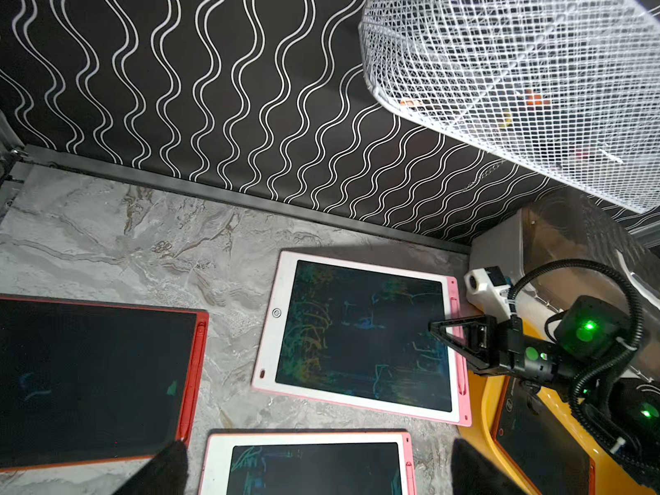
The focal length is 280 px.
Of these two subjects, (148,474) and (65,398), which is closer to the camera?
(148,474)

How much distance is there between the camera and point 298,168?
1.522 feet

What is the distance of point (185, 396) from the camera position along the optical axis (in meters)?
0.325

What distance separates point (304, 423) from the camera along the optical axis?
0.371 m

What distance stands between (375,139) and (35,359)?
1.590 ft

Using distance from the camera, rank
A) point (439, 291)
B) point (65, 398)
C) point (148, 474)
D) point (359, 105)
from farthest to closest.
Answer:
point (439, 291)
point (359, 105)
point (65, 398)
point (148, 474)

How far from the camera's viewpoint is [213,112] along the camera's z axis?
37.9 centimetres

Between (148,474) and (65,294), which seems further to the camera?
(65,294)

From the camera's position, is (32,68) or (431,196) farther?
(431,196)

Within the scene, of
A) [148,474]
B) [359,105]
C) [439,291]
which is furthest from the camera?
[439,291]

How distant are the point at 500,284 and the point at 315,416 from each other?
1.011 ft

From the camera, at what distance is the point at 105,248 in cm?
34.9

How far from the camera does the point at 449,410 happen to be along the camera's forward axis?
0.436 metres

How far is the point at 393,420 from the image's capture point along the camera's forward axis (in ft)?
1.382

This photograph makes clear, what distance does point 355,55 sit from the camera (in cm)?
32.1

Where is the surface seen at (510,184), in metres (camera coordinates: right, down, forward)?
(0.333, -0.110, 0.515)

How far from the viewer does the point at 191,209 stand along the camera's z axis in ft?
1.284

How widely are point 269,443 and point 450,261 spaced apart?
1.430 ft

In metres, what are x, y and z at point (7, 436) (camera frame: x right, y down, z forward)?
(-0.306, 0.168, 0.260)

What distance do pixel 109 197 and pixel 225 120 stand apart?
18.1 centimetres

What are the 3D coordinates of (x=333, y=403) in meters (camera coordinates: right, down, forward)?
(0.004, 0.203, 0.393)

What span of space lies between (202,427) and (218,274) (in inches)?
6.81

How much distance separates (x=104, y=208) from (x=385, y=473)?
50.6 cm
